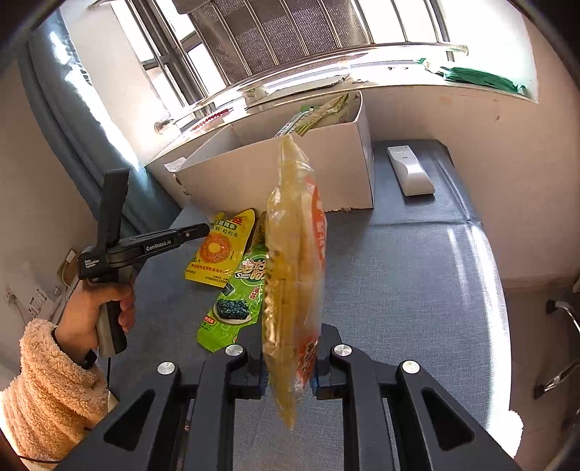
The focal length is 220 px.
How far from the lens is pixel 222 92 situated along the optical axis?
30.96 inches

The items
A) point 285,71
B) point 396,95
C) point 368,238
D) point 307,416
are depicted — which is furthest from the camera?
point 285,71

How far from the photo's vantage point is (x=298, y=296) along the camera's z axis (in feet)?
0.225

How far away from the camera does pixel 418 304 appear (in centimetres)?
17.5

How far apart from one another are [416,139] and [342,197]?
267 millimetres

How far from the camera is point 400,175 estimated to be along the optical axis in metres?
0.280

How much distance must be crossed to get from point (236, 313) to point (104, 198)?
18.9 cm

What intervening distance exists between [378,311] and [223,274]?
7.64 inches

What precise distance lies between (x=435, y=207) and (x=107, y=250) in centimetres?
38.0

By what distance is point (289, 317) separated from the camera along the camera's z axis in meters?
0.069

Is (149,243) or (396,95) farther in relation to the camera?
(396,95)

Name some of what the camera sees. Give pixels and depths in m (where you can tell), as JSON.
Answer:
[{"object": "clear snack bag", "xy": [294, 275]}, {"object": "open white box", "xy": [340, 166], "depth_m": 0.240}]

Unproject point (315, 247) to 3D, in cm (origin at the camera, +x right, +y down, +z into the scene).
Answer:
(0.9, -0.1, 7.1)

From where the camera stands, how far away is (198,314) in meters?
0.262

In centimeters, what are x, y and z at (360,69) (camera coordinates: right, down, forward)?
(28.0, -67.7, 59.1)

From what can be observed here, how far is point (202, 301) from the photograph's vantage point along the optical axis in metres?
0.274

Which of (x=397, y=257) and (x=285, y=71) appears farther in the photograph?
(x=285, y=71)

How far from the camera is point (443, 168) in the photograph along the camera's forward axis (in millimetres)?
277
